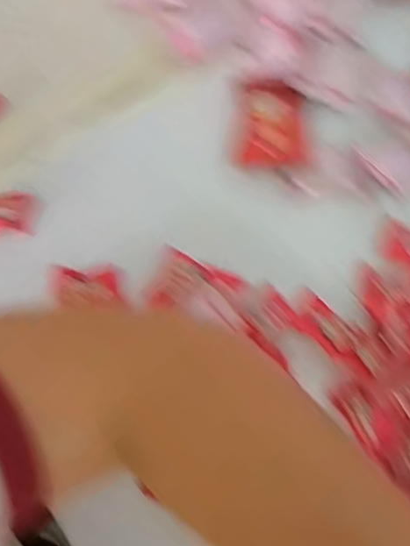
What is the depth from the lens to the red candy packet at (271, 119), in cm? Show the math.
Opposite edges: (271, 79), (271, 170)
True size across the line of sight ≈ 6.3 cm
Size in pixels = 170 - 79 = 91 px
Focal length ≈ 520 px
Depth = focal length × true size / size in pixels = 520 × 6.3 / 91 = 36.0 cm
